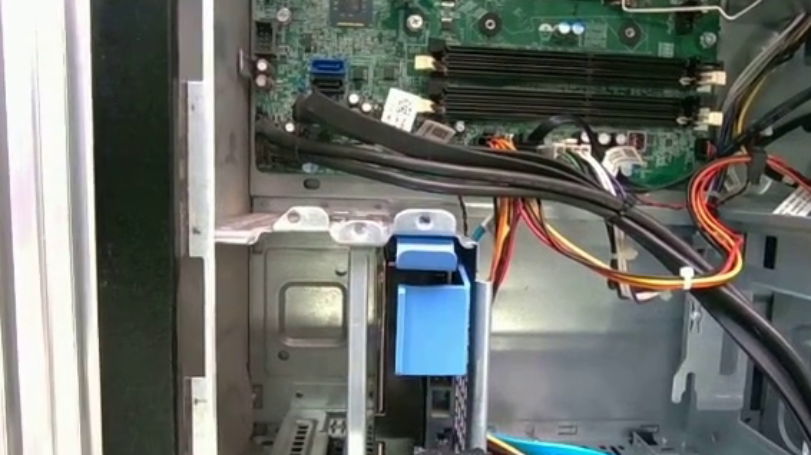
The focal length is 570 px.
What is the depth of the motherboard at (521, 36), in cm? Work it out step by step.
True size ≈ 24.0 cm
Opposite edges: (254, 34), (717, 39)
Apparent size = √((717 - 254)² + (39 - 34)²) = 463 px
Distance = focal length × true size / apparent size = 570 × 24.0 / 463 = 29.5 cm
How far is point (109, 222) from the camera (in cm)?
13.7
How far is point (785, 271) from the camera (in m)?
0.25
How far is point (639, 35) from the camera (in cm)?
29.6
